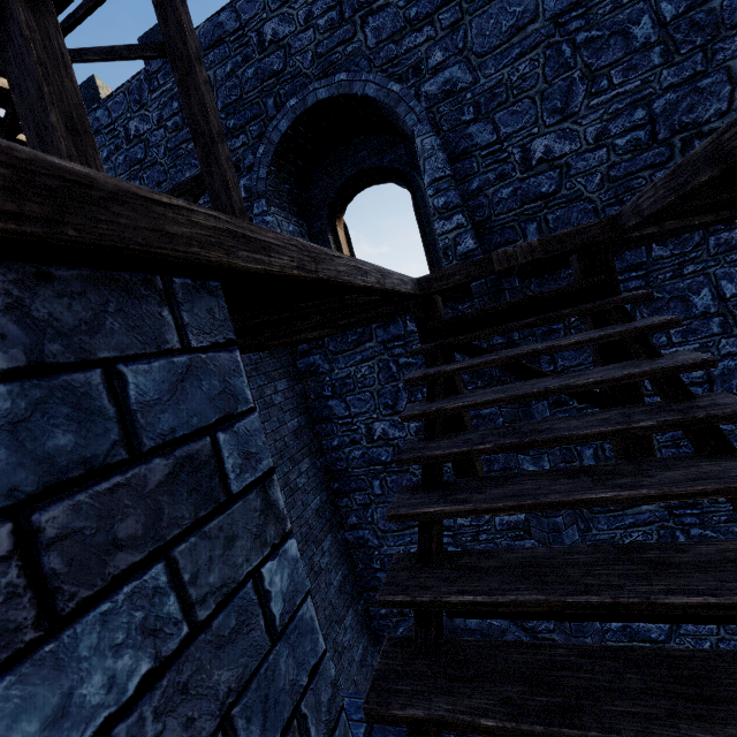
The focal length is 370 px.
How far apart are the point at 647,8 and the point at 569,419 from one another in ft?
19.3

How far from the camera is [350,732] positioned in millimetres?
1113

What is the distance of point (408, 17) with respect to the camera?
554cm

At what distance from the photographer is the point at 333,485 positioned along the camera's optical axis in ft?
23.9

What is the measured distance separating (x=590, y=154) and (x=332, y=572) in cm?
775

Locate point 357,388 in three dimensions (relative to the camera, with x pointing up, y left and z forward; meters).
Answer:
(-0.37, 0.20, 6.77)

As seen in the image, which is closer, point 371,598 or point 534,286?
point 534,286

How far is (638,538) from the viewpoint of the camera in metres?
5.59

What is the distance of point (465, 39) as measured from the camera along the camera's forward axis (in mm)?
5332

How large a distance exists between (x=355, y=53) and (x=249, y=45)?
207cm

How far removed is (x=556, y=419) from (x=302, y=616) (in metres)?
1.81

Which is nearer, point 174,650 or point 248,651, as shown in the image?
point 174,650

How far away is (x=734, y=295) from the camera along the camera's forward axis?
15.6 feet

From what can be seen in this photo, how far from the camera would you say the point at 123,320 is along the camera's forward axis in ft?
2.43

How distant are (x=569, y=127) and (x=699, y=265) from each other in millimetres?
2536

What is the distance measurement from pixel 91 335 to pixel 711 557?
2.13 metres

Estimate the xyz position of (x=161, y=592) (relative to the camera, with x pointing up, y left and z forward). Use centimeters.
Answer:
(-42, 39, 69)

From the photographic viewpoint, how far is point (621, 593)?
4.51ft

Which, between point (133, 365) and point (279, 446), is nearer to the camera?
point (133, 365)

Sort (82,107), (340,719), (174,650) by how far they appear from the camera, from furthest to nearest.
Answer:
(82,107) → (340,719) → (174,650)

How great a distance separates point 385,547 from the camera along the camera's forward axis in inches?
279

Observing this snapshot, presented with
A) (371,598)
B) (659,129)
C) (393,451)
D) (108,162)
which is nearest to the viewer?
(659,129)

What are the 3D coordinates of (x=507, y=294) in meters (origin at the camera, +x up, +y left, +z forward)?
(0.81, -1.51, 4.01)
